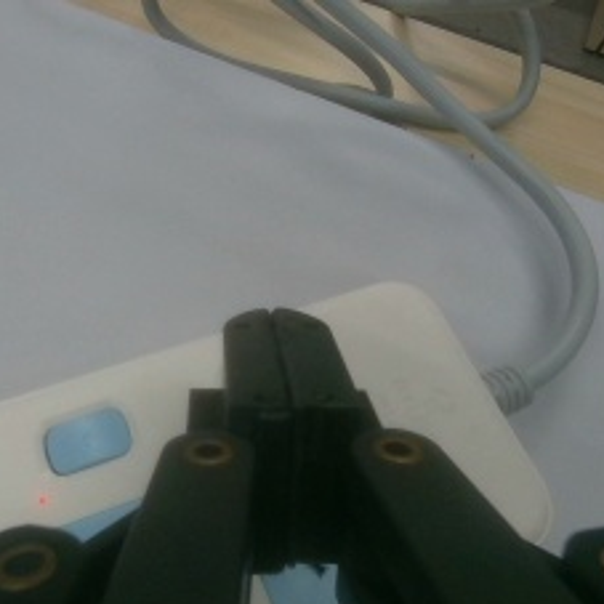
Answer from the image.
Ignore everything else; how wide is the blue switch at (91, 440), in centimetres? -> 1.1 centimeters
